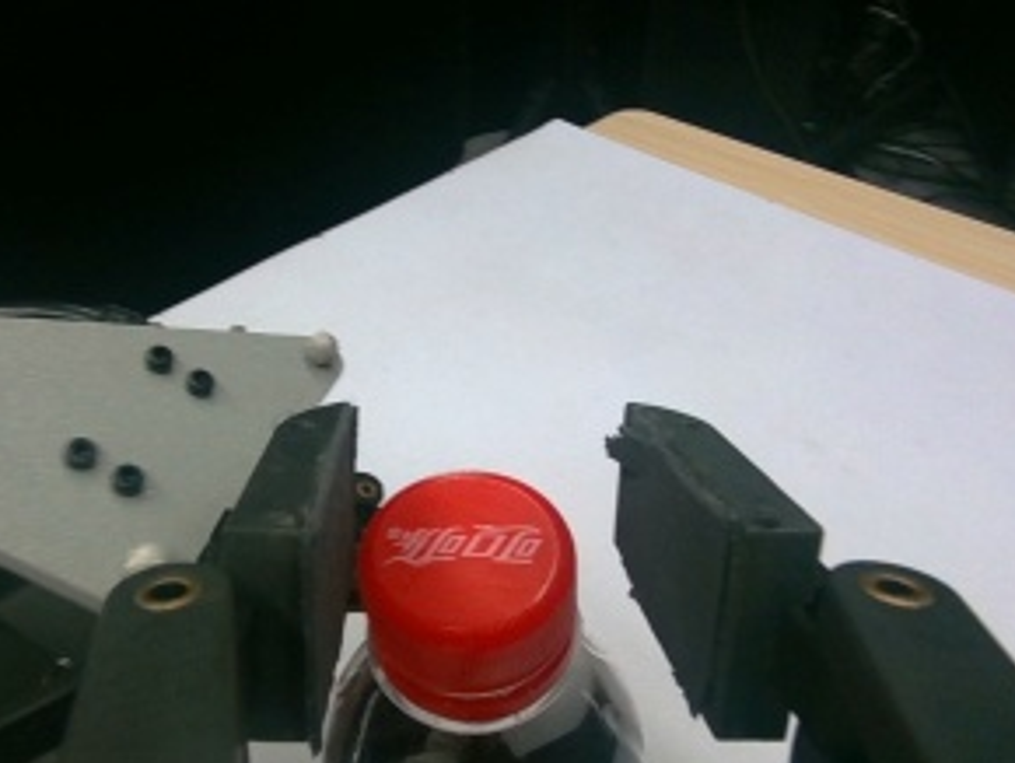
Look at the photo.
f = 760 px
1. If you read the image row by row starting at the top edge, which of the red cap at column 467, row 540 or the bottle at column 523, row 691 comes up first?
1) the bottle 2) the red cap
2)
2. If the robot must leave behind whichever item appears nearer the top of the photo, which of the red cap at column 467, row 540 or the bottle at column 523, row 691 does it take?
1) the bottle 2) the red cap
1)
